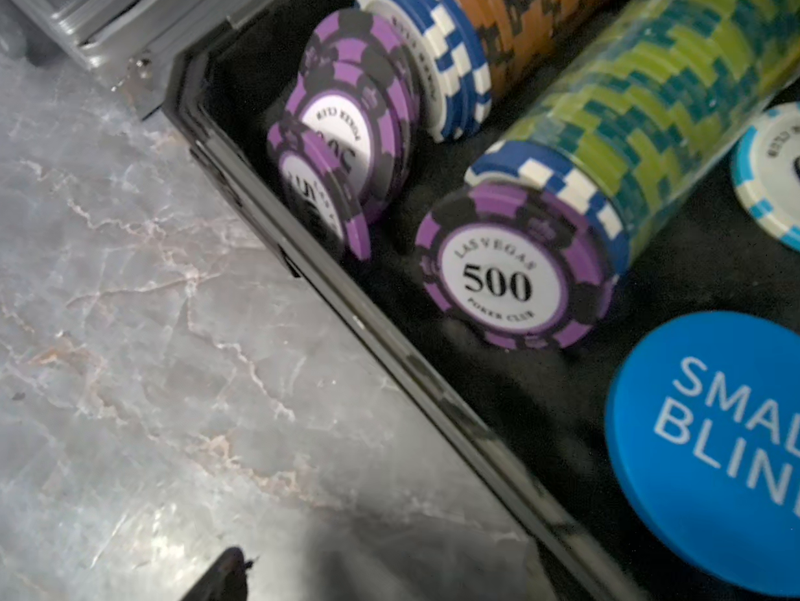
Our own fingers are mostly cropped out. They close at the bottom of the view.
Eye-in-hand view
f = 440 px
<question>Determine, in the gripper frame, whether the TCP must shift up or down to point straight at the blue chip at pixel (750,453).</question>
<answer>Up.</answer>
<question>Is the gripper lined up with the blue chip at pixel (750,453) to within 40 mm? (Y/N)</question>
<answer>N</answer>
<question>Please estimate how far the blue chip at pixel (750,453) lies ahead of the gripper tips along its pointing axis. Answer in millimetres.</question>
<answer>7 mm.</answer>
